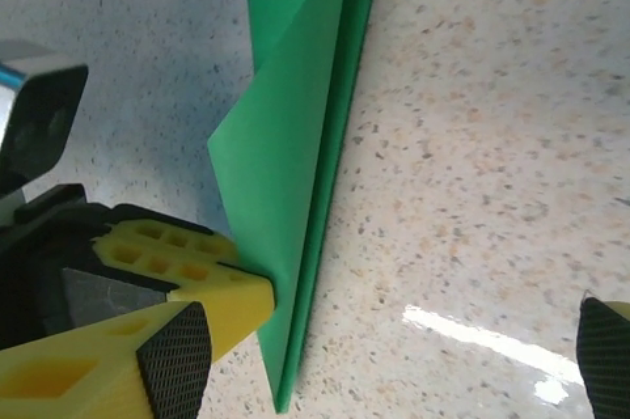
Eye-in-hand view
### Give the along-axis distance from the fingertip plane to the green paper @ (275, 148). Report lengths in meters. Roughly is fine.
0.08 m.

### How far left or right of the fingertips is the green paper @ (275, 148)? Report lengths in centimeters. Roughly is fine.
Left by 4 cm.

